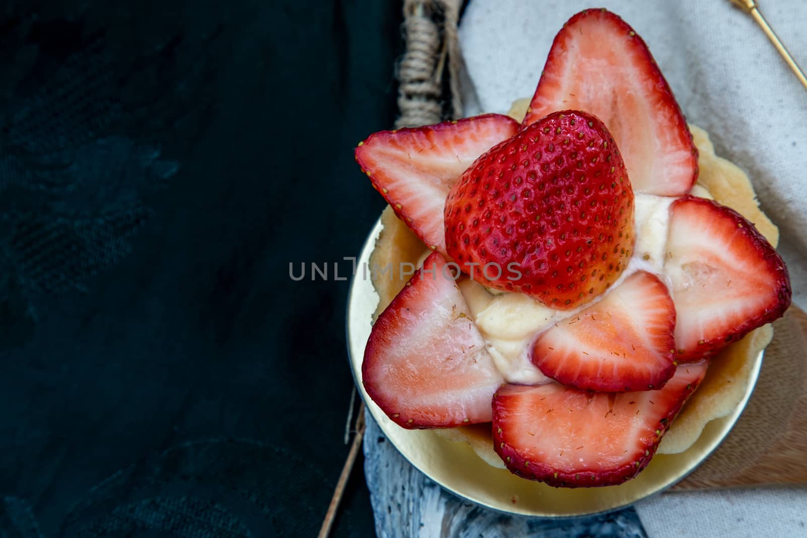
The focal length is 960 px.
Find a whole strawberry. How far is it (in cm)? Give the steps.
Position in the image: (544, 212)
Edge pixels: (474, 278), (616, 146)
Size in pixels = √((616 − 474)² + (278 − 146)²) = 194 px
Real size ≈ 3.8 cm
Depth = focal length × real size ÷ size in pixels = 960 × 3.8 ÷ 194 = 18.8 cm
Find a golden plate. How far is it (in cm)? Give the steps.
Position in the image: (499, 481)
Edge pixels: (353, 375), (657, 491)
Size in pixels = √((657 − 353)² + (491 − 375)²) = 325 px
Real size ≈ 7.4 cm
Depth = focal length × real size ÷ size in pixels = 960 × 7.4 ÷ 325 = 21.9 cm
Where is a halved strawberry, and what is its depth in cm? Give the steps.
Position in the image: (585, 429)
Edge pixels: (495, 445), (696, 387)
Size in pixels = √((696 − 495)² + (445 − 387)²) = 209 px
Real size ≈ 4.2 cm
Depth = focal length × real size ÷ size in pixels = 960 × 4.2 ÷ 209 = 19.3 cm
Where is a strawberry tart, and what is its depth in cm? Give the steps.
Position in the image: (569, 271)
Edge pixels: (514, 471), (633, 32)
Size in pixels = √((633 − 514)² + (471 − 32)²) = 455 px
Real size ≈ 9.3 cm
Depth = focal length × real size ÷ size in pixels = 960 × 9.3 ÷ 455 = 19.6 cm
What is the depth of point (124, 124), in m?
0.280
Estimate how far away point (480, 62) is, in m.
0.271
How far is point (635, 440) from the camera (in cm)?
19.2
